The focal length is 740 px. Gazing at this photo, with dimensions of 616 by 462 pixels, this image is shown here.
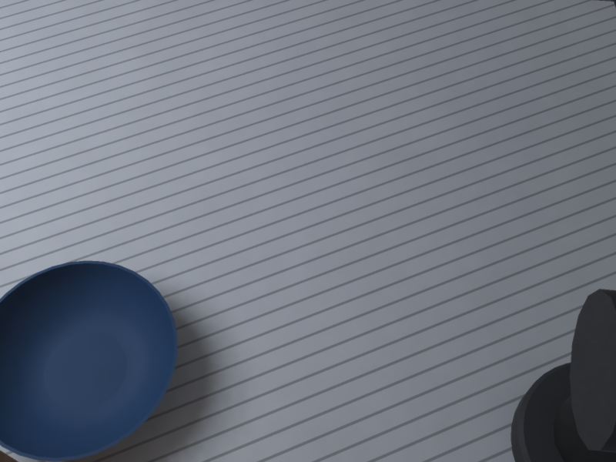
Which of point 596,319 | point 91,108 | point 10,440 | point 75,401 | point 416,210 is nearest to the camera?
point 596,319

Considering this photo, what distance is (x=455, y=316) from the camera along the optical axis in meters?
0.735

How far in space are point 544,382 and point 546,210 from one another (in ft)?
0.686

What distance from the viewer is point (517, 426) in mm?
653

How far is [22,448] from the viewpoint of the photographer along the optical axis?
63.8 centimetres

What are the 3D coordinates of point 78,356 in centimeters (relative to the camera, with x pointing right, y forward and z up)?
(-22.2, 71.5, -12.2)

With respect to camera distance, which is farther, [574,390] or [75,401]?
[75,401]

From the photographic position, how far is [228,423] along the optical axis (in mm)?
685

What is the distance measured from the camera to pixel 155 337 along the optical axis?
70.8 centimetres

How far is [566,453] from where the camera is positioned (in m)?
0.620

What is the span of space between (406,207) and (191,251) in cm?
23.5

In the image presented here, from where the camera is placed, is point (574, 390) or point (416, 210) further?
point (416, 210)

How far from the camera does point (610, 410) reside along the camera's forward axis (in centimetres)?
46.3

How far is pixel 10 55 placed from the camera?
36.02 inches

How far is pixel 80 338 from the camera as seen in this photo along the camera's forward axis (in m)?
0.724

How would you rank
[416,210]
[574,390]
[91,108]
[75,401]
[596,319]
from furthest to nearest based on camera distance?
[91,108] > [416,210] > [75,401] > [574,390] > [596,319]

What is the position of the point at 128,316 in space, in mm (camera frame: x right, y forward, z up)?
(-177, 727, -84)

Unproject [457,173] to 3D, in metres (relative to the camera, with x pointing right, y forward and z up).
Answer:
(0.166, 0.819, 0.064)

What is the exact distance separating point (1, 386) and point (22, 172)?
256mm

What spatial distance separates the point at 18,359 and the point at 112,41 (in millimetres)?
422

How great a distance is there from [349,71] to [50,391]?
0.495 m

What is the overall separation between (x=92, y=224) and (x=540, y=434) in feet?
1.624
